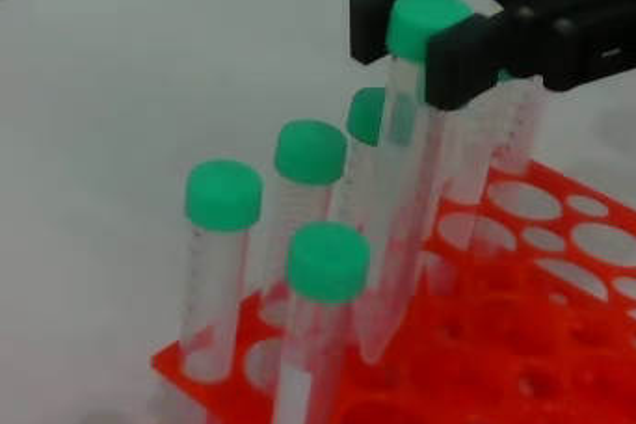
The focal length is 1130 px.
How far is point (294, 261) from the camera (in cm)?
28.5
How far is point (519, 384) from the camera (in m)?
0.361
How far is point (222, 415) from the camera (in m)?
0.322
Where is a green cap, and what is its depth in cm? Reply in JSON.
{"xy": [330, 253], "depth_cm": 28.5}
